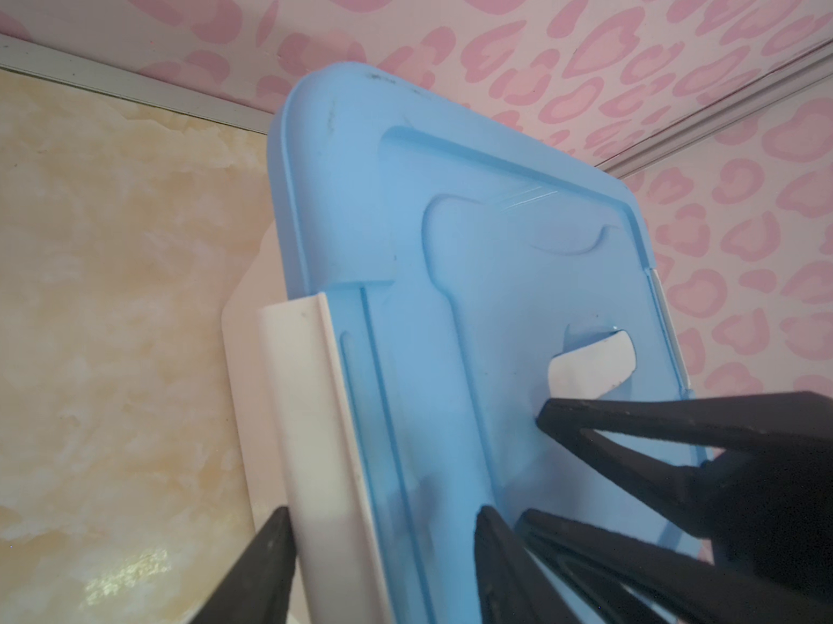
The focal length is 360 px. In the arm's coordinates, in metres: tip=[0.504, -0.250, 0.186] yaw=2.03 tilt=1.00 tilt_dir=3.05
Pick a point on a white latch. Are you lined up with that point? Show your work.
White latch: at (304, 416)
Where the gripper would land if lowered straight down: (379, 528)
Gap right in the image: about -0.026 m
Gap up in the image: about 0.025 m
Image right, in the arm's axes = (cos(yaw), sin(yaw)) = (cos(2.03), sin(2.03)) = (-0.443, 0.896)
Image up, in the arm's axes = (-sin(yaw), cos(yaw)) = (-0.896, -0.443)
Move = gap right * image right + gap up * image up = -0.026 * (-0.443, 0.896) + 0.025 * (-0.896, -0.443) = (-0.011, -0.034) m
New position = tip + move = (0.504, -0.250) + (-0.011, -0.034) = (0.493, -0.284) m
Length of the move = sqrt((-0.011)^2 + (-0.034)^2) = 0.036 m
Lined up (within 0.02 m)? 0.036 >= 0.02, so no
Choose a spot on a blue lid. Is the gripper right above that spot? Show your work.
Blue lid: at (494, 251)
Where the gripper would land if lowered straight down: (379, 528)
Gap right in the image: about 0.053 m
Gap up in the image: about 0.092 m
Image right, in the arm's axes = (cos(yaw), sin(yaw)) = (cos(2.03), sin(2.03)) = (-0.443, 0.896)
Image up, in the arm's axes = (-sin(yaw), cos(yaw)) = (-0.896, -0.443)
Move = gap right * image right + gap up * image up = 0.053 * (-0.443, 0.896) + 0.092 * (-0.896, -0.443) = (-0.106, 0.007) m
New position = tip + move = (0.504, -0.250) + (-0.106, 0.007) = (0.398, -0.243) m
Length of the move = sqrt((-0.106)^2 + 0.007^2) = 0.106 m
Lined up (within 0.02 m)? 0.106 >= 0.02, so no
